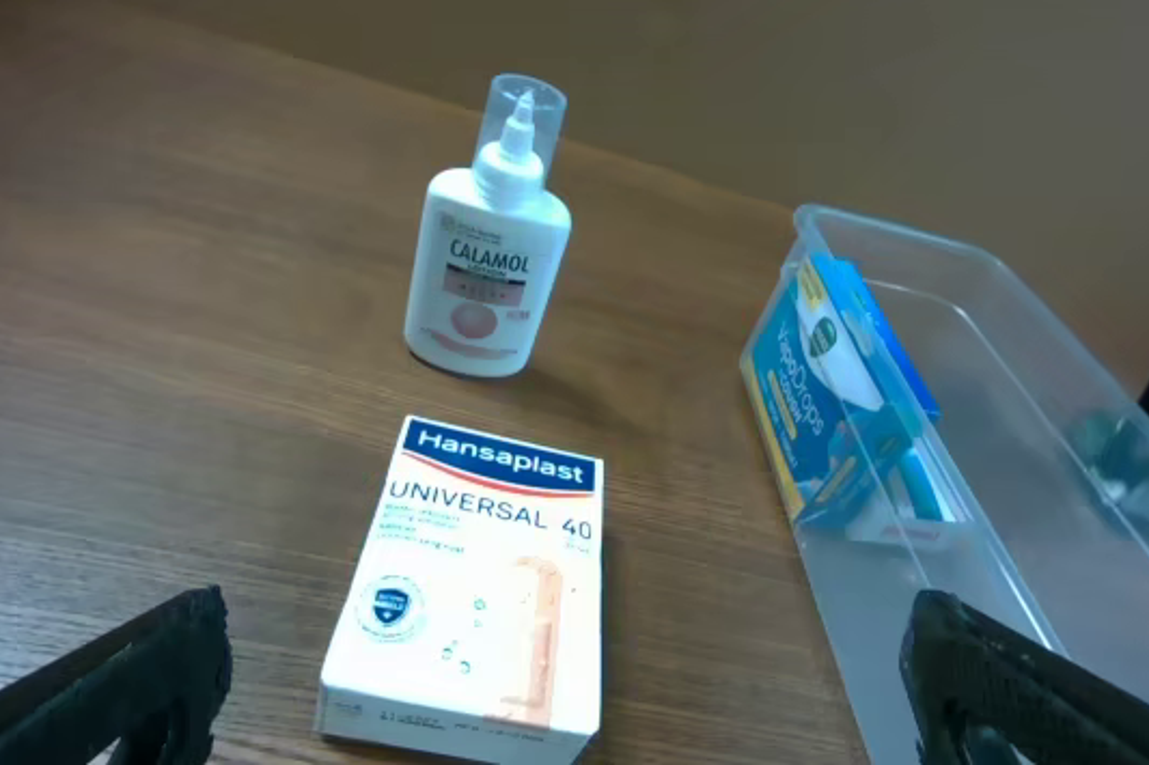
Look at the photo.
Prompt: Measure the width of the small Calamol bottle at (494, 223) from the image. Answer in a sentence.
Response: To fit around the small Calamol bottle at (494, 223), the fingers should spread 2.4 inches.

Prompt: real length of the small Calamol bottle at (494, 223)? Answer in a sentence.
Response: Measured end to end, the small Calamol bottle at (494, 223) is approximately 5.4 inches.

Prompt: Which is nearest the camera out of the container at (1102, 550) and the white Hansaplast box at (462, 675)? Answer in a sentence.
Response: Comparing the container at (1102, 550) and the white Hansaplast box at (462, 675), the smaller distance from the camera belongs to the white Hansaplast box.

